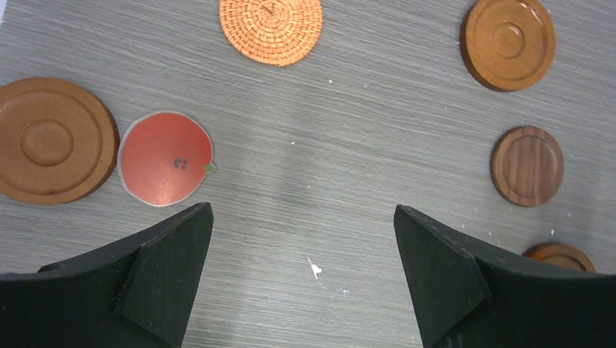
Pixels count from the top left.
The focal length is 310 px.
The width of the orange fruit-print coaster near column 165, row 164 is 8.7 cm.
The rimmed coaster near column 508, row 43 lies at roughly 34.0 cm from the camera.
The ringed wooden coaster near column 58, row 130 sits 26.9 cm from the camera.
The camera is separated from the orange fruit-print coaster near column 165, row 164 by 28.8 cm.
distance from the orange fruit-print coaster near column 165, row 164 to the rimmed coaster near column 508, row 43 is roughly 37.9 cm
